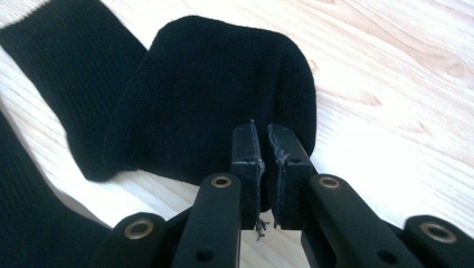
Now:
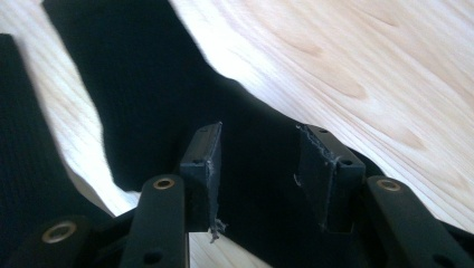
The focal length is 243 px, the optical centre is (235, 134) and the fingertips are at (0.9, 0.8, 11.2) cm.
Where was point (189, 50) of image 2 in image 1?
[137, 52]
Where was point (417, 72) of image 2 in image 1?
[361, 38]
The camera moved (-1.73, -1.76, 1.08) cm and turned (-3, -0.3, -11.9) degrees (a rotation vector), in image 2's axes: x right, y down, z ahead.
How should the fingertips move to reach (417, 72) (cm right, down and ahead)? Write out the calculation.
Same point in image 1: (361, 38)
Lens distortion: small
With the camera's turn undone = (361, 38) rotated by (3, 0.3, 11.9) degrees = (384, 52)
Parallax in x = 384 - 417 = -33 px
Pixels from centre = 384 - 235 = 149 px
Depth = (focal length * move right - pixels from centre * move ahead) / parallax = (243 * (-1.73) - 149 * 1.08) / (-33) = (-420.39 - 160.92) / (-33) = -581.31 / (-33) = 17.6 cm
Right of the camera ~ 13.3 cm
Down from the camera ~ -4.6 cm
From the fingertips = (right, down, depth) - fingertips = (13.3, -4.6, 17.6) - (0.9, 0.8, 11.2) = (12.4, -5.4, 6.4) cm
Between the fingers? no
